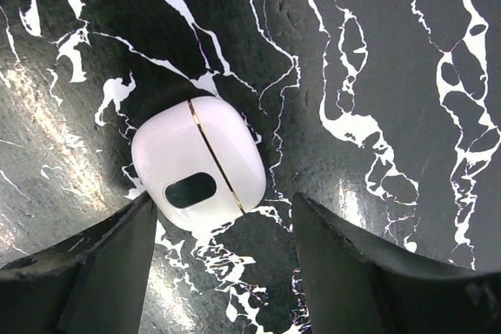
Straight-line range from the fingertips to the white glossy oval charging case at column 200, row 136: thirty-seven millimetres.
